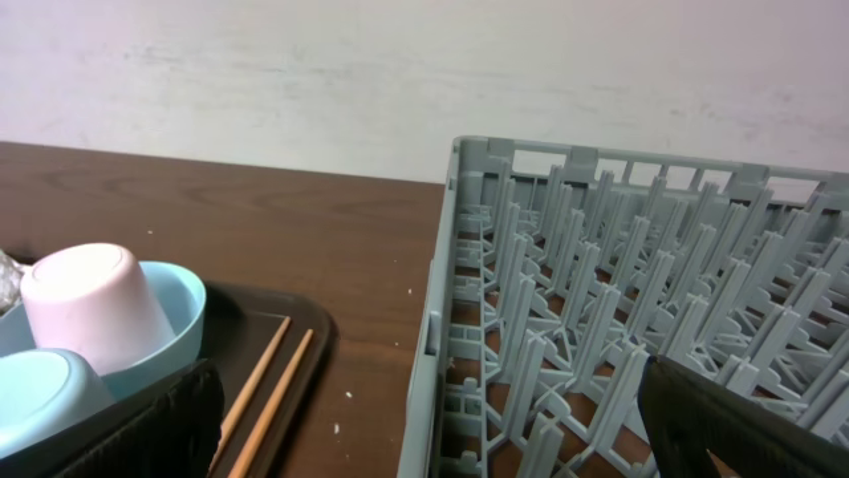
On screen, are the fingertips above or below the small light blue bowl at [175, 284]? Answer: below
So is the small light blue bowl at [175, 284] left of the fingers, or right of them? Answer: left
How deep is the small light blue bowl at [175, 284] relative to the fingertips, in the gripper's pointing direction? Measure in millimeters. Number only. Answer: 195
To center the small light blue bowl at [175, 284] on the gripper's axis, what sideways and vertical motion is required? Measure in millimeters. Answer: left 179, down 90
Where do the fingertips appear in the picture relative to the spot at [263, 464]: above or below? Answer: above
